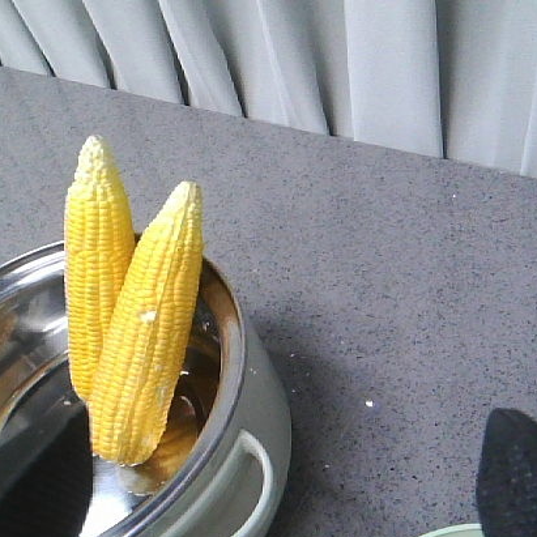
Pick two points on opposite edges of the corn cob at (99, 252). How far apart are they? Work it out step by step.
Real span ≈ 13.3 cm
Opposite edges: (97, 136), (101, 350)
Apparent span = √((101 − 97)² + (350 − 136)²) = 214 px
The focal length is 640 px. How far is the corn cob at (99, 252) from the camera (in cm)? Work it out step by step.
Depth = focal length × real span / apparent span = 640 × 13.3 / 214 = 39.8 cm
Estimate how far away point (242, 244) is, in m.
0.619
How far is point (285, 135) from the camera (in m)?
0.721
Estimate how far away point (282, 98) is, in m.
0.694
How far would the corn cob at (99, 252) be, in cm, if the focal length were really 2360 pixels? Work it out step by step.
Depth = focal length × real span / apparent span = 2360 × 13.3 / 214 = 146.7 cm
